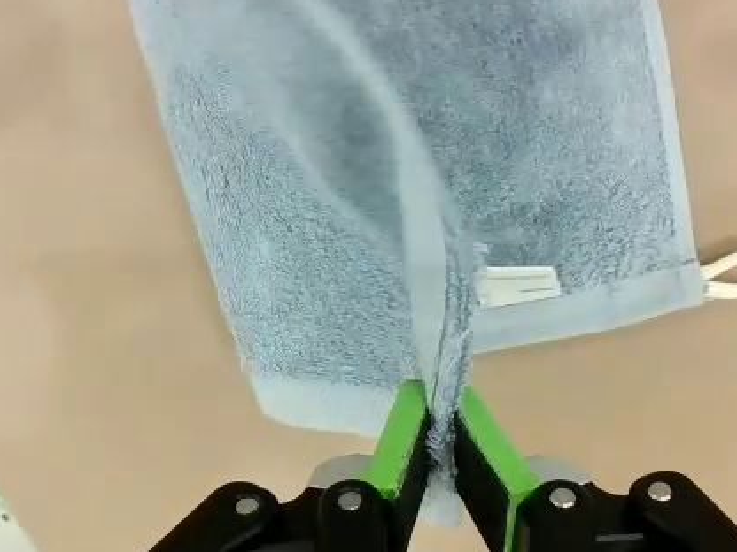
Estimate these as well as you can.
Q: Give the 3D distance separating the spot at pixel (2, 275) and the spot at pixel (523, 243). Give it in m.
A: 0.241 m
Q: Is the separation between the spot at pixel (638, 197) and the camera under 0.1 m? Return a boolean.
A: false
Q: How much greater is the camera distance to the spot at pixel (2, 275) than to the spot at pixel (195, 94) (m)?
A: 0.046 m
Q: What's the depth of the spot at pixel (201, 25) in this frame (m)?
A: 0.224 m
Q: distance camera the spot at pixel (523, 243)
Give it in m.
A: 0.235 m
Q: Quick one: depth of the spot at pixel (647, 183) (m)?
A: 0.219 m
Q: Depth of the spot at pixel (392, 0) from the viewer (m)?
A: 0.210 m
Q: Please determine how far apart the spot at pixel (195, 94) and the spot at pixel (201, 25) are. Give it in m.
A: 0.027 m
